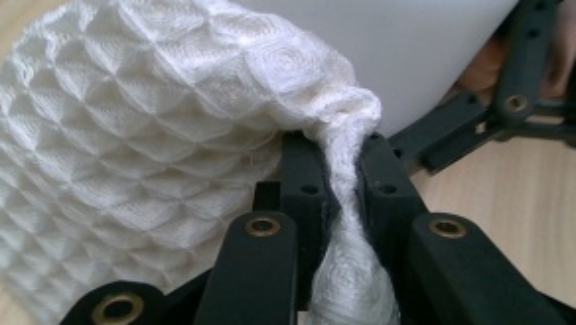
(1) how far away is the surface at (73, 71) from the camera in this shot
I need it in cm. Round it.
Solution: 9cm.
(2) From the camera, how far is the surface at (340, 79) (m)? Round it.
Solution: 0.09m.
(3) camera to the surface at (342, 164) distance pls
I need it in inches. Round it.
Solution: 4in.
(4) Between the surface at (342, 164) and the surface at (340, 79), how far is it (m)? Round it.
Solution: 0.02m.
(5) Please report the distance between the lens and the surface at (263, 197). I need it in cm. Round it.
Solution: 9cm.
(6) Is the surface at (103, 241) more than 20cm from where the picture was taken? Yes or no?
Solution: No.
